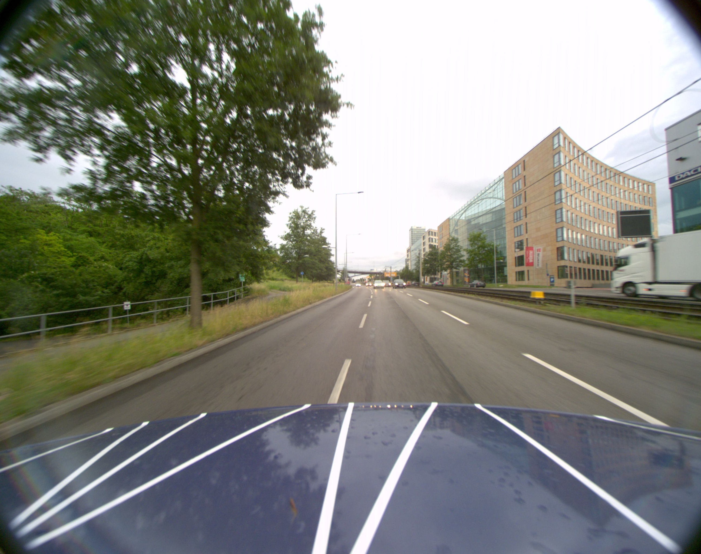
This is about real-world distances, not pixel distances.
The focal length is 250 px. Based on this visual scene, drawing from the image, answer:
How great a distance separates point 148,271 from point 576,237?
217ft

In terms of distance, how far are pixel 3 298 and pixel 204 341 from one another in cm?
3099

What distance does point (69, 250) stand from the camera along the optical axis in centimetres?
3646

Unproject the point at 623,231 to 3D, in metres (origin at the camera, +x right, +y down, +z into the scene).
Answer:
(24.21, -4.31, 21.96)

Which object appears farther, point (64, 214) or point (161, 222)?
point (64, 214)

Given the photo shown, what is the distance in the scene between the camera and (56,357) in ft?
13.9

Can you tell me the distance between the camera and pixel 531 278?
170ft

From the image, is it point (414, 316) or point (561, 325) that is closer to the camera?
point (561, 325)

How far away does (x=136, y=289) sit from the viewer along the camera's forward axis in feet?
67.5

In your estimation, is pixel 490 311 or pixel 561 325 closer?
pixel 561 325

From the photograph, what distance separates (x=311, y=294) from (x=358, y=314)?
6048 mm

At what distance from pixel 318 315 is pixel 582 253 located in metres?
60.4

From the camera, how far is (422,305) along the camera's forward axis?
44.6 feet

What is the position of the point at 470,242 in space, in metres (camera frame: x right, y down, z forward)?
(25.84, -7.98, 53.39)

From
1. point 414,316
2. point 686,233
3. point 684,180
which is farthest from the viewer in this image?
point 684,180

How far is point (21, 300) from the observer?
18.5 metres

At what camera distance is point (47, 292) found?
1784 centimetres

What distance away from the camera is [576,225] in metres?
47.3

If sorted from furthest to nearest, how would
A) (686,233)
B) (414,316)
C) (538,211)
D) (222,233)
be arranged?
(538,211) → (686,233) → (414,316) → (222,233)

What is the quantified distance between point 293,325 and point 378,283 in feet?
119

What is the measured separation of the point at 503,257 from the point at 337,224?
40.7 meters

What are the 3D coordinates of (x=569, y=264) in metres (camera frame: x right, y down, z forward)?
(39.06, -2.71, 44.16)

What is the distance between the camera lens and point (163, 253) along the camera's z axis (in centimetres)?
1802
